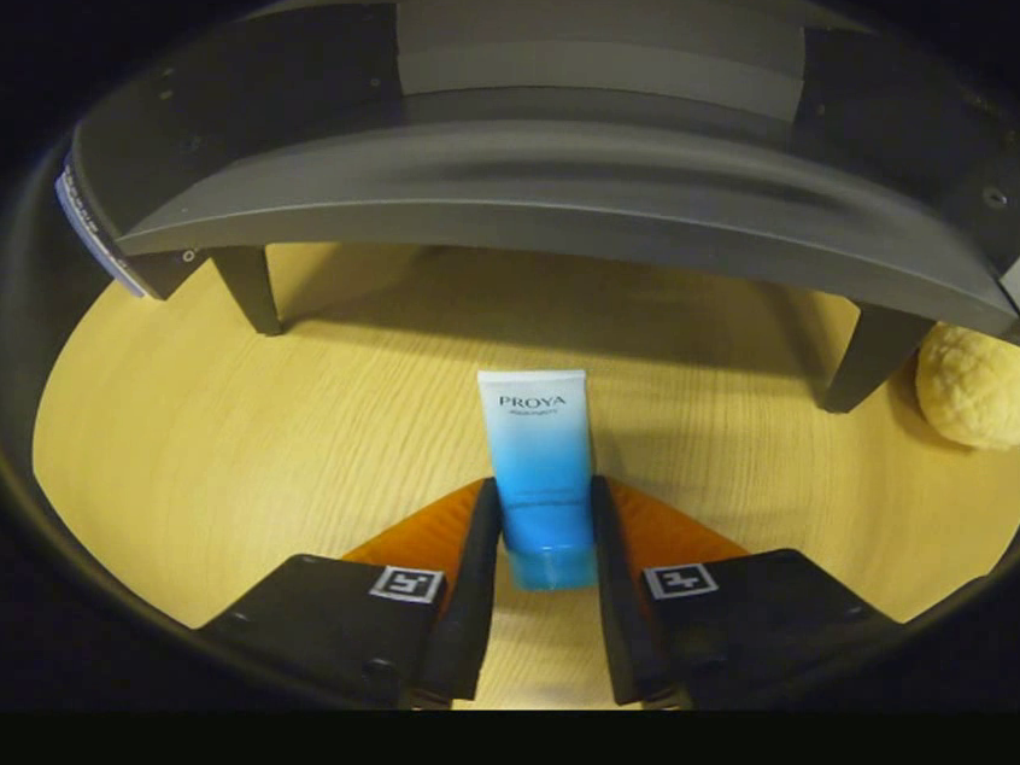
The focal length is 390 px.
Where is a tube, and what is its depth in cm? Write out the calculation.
Pixel: (537, 468)
Edge pixels: (496, 482), (594, 475)
Span in the image = √((594 - 496)² + (482 - 475)²) = 98 px
Real span ≈ 3.4 cm
Distance from the camera = focal length · real span / span in the image = 390 · 3.4 / 98 = 13.5 cm
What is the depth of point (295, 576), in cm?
6.6
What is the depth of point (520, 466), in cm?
12.7
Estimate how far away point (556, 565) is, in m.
0.12
